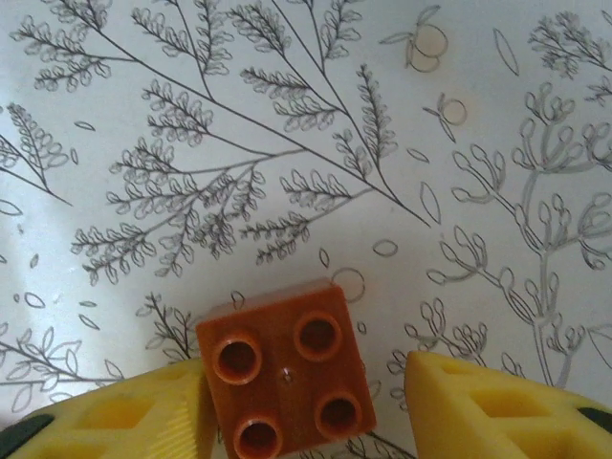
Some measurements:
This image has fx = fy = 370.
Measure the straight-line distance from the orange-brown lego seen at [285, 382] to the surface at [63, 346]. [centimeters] ~5.8 cm
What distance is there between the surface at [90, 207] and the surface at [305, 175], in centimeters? ~5.4 cm
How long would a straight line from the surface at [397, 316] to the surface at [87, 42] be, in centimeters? ~10.6 cm
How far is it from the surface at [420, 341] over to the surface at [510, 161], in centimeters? ~5.5 cm
